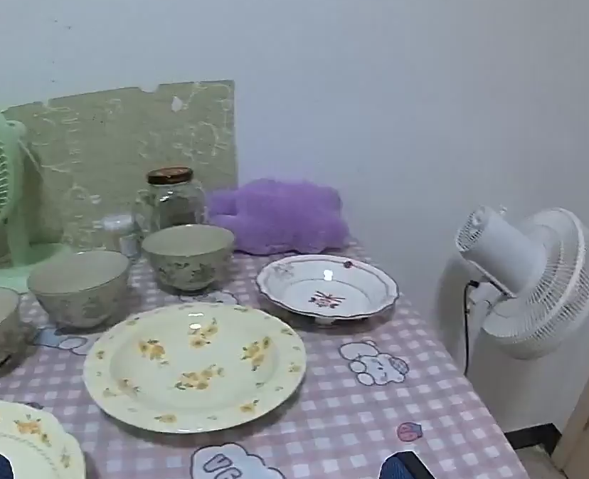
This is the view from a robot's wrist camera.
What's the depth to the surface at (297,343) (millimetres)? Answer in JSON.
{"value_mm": 408}
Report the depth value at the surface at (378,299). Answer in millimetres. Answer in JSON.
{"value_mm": 537}
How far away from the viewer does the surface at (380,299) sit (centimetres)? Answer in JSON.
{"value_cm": 53.4}
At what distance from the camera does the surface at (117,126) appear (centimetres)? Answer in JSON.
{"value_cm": 68.6}
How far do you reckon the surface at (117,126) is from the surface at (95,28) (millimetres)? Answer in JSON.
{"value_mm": 181}
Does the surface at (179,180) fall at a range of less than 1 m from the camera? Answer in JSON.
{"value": true}
